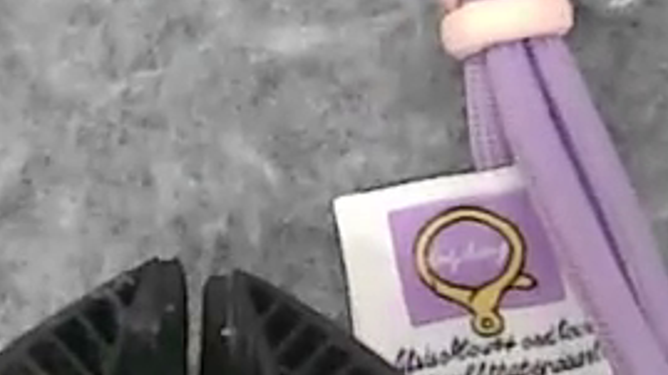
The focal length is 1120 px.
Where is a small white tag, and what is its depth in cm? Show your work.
Pixel: (463, 296)
Endpoints: (351, 317), (562, 275)
Size in the image = √((562 - 351)² + (317 - 275)²) = 215 px
Actual size ≈ 2.6 cm
Depth = focal length × actual size / size in the image = 1120 × 2.6 / 215 = 13.5 cm
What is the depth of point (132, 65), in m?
0.138
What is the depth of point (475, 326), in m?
0.135
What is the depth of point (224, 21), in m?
0.140
